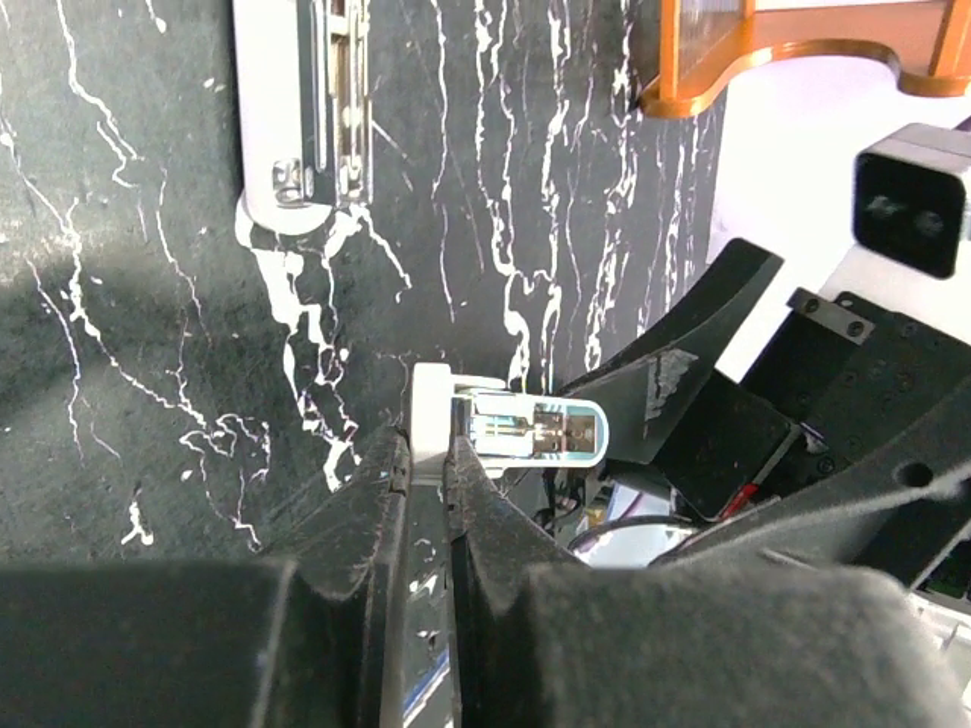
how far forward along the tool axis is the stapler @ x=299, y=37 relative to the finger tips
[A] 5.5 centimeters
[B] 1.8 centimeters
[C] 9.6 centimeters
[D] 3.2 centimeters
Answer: [C] 9.6 centimeters
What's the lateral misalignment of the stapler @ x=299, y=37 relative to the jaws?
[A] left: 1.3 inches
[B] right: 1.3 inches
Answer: [A] left: 1.3 inches
